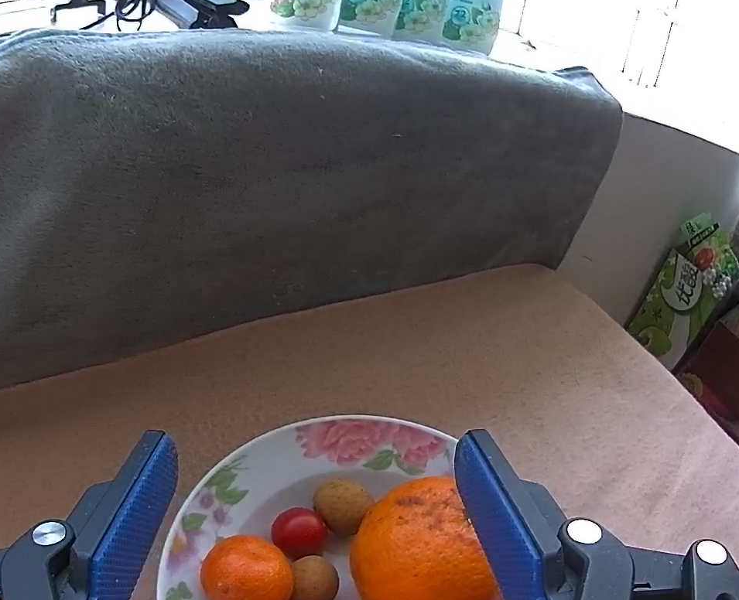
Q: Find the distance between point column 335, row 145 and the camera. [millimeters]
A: 250 millimeters
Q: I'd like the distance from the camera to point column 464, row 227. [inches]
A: 14.2 inches
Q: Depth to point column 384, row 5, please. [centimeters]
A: 39.8 centimeters
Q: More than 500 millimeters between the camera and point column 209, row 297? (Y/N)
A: N
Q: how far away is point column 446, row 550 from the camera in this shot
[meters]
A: 0.161 meters
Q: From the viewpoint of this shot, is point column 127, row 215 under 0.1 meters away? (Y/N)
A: N
